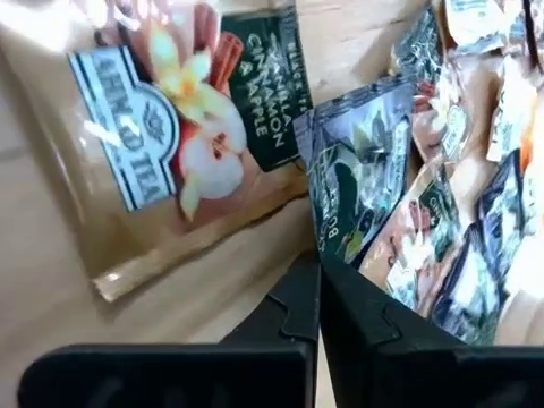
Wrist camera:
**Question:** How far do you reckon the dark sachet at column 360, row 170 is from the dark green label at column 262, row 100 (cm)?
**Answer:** 4.2 centimetres.

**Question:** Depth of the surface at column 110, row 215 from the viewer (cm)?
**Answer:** 7.9 centimetres.

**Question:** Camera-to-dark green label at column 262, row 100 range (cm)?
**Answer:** 10.1 centimetres.

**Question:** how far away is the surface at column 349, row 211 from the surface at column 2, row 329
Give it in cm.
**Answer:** 9.2 centimetres.

